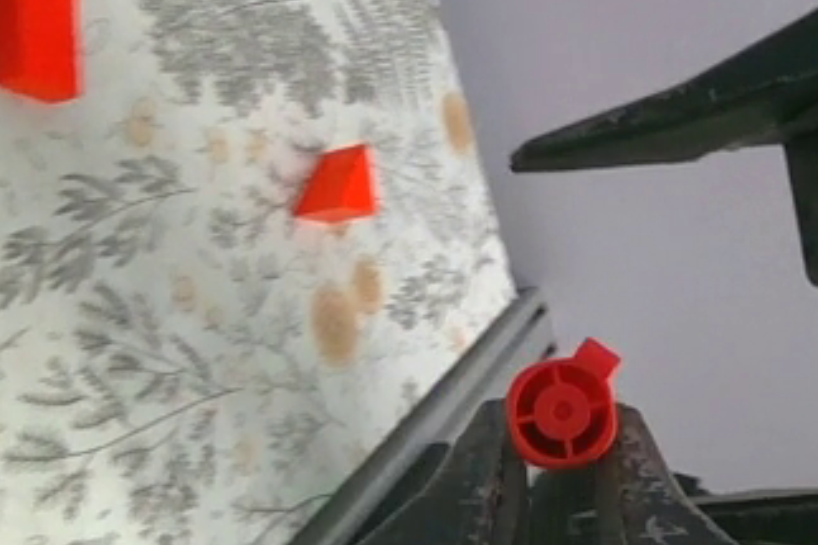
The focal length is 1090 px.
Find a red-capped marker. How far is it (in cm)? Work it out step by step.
Pixel: (563, 414)
Opposite edges: (507, 405), (616, 405)
Span in the image = 616 − 507 = 109 px
Real span ≈ 1.3 cm
Depth = focal length × real span / span in the image = 1090 × 1.3 / 109 = 13.0 cm
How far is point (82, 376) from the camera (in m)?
0.355
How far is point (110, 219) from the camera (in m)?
0.378
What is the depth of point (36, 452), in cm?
33.2
